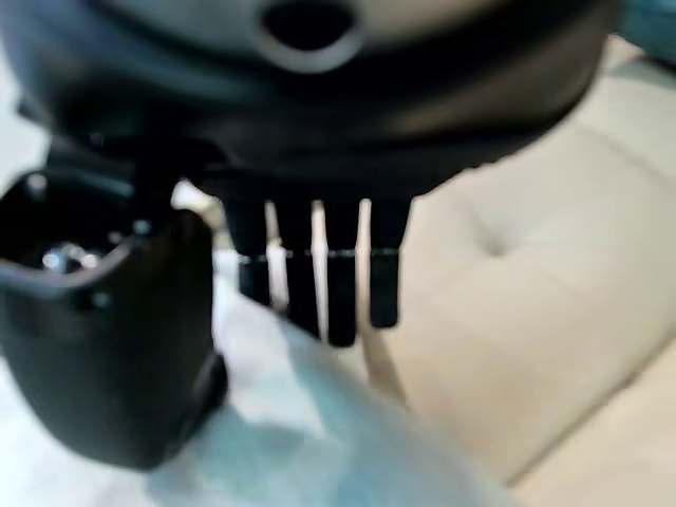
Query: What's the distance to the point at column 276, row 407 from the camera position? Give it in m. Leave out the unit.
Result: 0.143
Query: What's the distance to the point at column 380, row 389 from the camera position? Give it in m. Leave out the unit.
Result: 0.234
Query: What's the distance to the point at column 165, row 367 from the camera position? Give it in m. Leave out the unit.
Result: 0.076
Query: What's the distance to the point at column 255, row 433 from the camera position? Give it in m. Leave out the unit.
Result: 0.138
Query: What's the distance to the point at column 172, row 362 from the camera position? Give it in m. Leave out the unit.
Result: 0.078
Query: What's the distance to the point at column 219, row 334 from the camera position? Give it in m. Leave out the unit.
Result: 0.151
